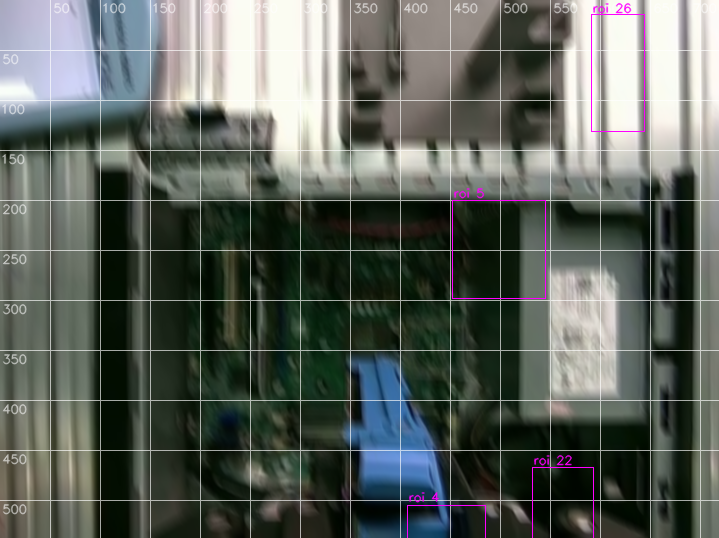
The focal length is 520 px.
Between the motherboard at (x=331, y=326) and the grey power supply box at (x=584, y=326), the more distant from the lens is the motherboard.
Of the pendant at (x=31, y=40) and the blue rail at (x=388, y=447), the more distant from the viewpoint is the pendant.
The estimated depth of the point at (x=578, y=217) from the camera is 312 millimetres.
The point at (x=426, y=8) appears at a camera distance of 466 millimetres.
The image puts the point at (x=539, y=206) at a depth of 320 millimetres.
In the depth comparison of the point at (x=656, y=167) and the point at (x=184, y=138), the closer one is the point at (x=184, y=138).
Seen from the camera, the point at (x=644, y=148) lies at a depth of 478 millimetres.
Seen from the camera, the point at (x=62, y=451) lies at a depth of 475 millimetres.
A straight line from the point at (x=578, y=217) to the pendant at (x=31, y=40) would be 471 millimetres long.
